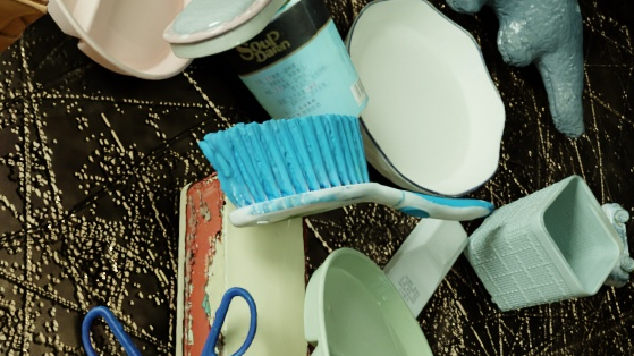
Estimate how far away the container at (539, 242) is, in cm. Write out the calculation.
Edges: (480, 281), (628, 215)
Physical span ~ 15.5 cm
Span in pixels = sqrt((628 - 480)**2 + (281 - 215)**2) = 162 px
Focal length ~ 1040 px
Depth = focal length * physical span / span in pixels = 1040 * 15.5 / 162 = 99.5 cm
